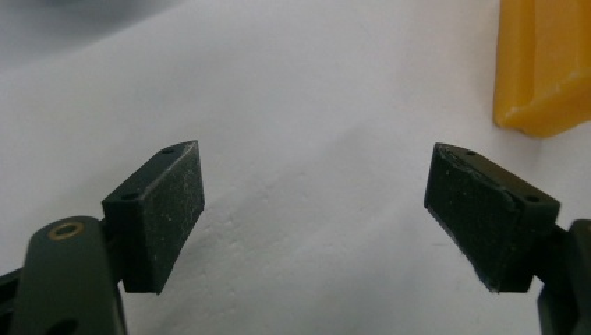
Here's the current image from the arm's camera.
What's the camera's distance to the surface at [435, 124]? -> about 0.155 m
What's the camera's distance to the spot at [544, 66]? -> about 0.137 m
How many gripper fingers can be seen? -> Two gripper fingers can be seen.
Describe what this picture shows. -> Two dark gripper fingers are held open over a pale, lightly marked surface, with part of a yellow-orange object at the upper right.
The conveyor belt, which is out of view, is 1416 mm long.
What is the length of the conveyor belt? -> 1416 mm
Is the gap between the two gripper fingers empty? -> Yes, there is nothing between the fingers but the bare surface.
